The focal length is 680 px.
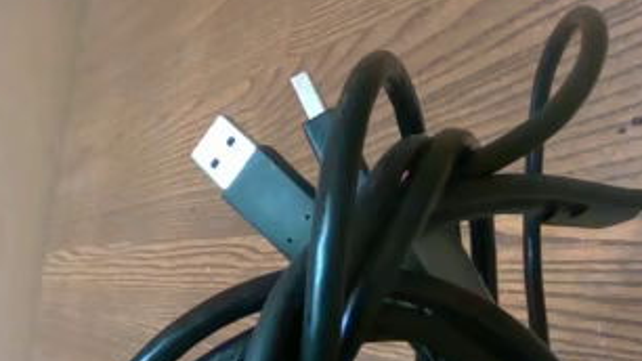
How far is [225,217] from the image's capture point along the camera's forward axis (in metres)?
0.513

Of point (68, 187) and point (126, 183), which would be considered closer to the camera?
point (126, 183)

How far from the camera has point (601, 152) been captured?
28.1 centimetres

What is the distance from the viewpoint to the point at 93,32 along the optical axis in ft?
2.894

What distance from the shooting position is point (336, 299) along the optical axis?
8.3 centimetres

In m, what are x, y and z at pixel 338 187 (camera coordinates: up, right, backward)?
(-0.001, 0.002, -0.088)

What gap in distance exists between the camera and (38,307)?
0.841m

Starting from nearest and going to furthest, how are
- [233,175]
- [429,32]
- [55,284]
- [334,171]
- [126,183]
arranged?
1. [334,171]
2. [233,175]
3. [429,32]
4. [126,183]
5. [55,284]

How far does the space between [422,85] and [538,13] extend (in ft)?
0.243

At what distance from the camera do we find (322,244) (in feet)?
0.279

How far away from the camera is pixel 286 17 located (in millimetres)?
496

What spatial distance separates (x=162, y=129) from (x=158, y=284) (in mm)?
148

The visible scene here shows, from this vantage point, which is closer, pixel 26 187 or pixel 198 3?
pixel 198 3

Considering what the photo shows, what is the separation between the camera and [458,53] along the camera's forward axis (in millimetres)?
354

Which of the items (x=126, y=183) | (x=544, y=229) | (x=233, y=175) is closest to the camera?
(x=233, y=175)

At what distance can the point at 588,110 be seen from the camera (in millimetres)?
288

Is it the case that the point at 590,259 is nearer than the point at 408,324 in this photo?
No

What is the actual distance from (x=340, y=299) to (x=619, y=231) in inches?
8.55

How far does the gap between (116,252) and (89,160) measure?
16.6 cm

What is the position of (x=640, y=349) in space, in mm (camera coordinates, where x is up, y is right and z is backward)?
(-62, 118, -255)

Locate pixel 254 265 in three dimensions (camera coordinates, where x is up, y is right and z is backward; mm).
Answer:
(-58, -46, -470)

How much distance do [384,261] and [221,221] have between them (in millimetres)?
438

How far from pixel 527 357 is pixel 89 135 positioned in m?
0.776
